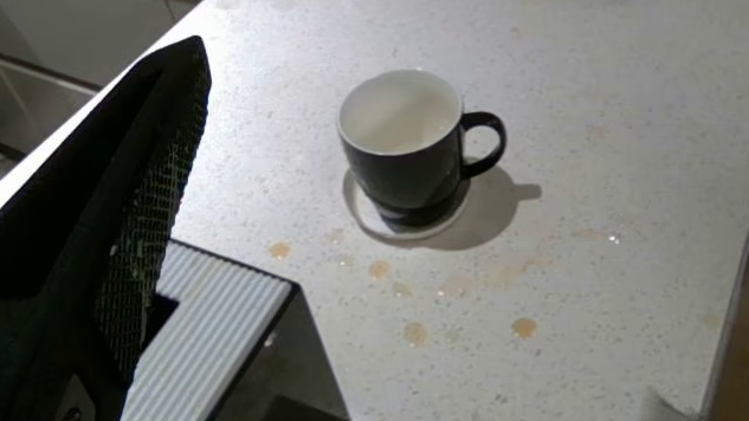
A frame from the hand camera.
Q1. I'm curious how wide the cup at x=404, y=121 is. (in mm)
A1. 105mm

